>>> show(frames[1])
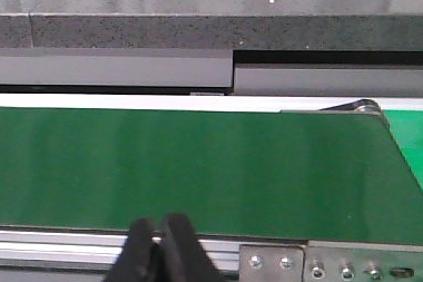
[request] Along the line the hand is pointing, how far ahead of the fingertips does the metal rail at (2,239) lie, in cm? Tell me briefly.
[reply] 16.7 centimeters ahead.
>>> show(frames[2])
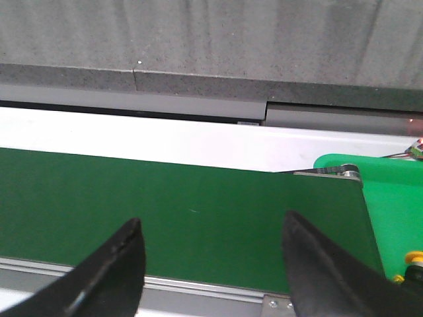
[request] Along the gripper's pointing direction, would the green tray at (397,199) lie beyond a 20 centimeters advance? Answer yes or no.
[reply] Yes
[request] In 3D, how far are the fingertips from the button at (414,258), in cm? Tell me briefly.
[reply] Roughly 33.5 centimeters.
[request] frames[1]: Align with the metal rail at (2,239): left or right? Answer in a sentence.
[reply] It's left for the metal rail at (2,239).
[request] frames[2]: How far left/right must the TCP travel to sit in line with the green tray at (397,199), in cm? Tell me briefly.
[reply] Roughly 25.1 centimeters right for the green tray at (397,199).
